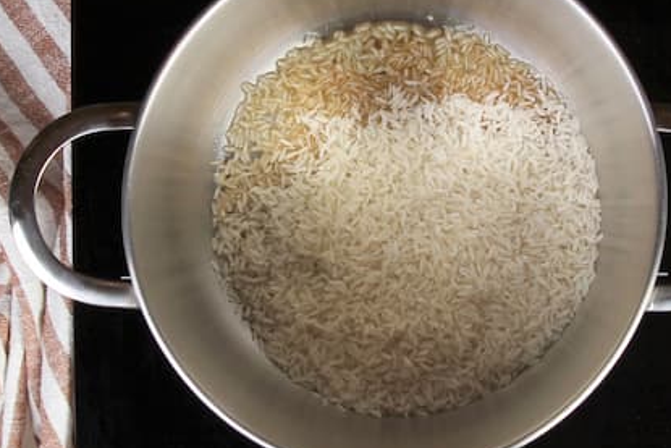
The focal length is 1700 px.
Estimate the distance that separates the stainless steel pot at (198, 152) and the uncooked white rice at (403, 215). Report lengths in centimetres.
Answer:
Roughly 9.5 cm.
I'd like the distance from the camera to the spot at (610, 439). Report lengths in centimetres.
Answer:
Close to 77.1 cm.
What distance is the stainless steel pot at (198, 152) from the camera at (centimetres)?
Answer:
That's 74.6 cm.
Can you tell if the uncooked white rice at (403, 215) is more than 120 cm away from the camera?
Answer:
no
